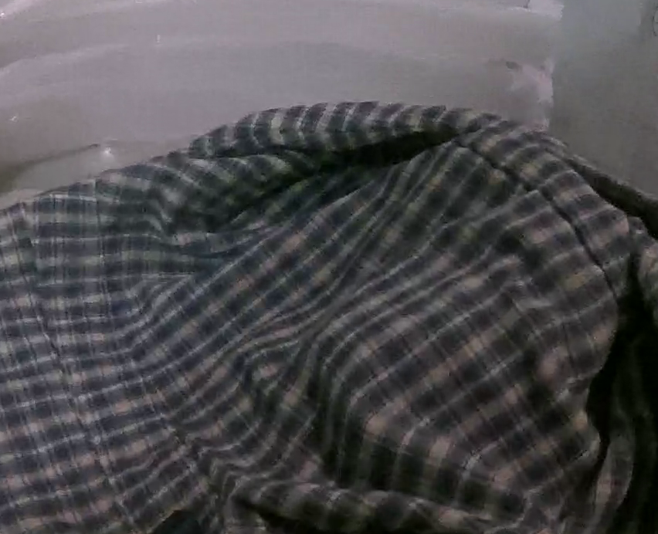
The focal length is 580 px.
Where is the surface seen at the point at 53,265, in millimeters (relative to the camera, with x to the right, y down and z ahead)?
(-106, -4, 206)

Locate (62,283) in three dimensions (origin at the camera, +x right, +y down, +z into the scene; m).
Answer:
(-0.100, 0.003, 0.203)

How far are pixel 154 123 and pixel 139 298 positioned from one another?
10.8 centimetres

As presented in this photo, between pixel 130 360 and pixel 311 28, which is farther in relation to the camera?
pixel 311 28

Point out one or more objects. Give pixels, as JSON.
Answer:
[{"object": "plaid shirt", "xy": [316, 329]}]

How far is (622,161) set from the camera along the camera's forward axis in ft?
1.282

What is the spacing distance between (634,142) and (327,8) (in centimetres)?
23.6

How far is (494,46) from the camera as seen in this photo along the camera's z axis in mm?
395

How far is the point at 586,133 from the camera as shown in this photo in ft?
1.365

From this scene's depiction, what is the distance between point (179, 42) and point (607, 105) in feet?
1.007

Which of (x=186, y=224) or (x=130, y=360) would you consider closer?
(x=130, y=360)

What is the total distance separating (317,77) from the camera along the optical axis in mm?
322

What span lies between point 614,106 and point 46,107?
37.6 centimetres

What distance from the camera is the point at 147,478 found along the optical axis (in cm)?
16.3

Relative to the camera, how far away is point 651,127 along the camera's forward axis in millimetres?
363

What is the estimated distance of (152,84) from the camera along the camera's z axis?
275 mm

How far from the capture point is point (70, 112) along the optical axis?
0.252 metres

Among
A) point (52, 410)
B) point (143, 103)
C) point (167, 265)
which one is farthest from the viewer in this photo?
point (143, 103)
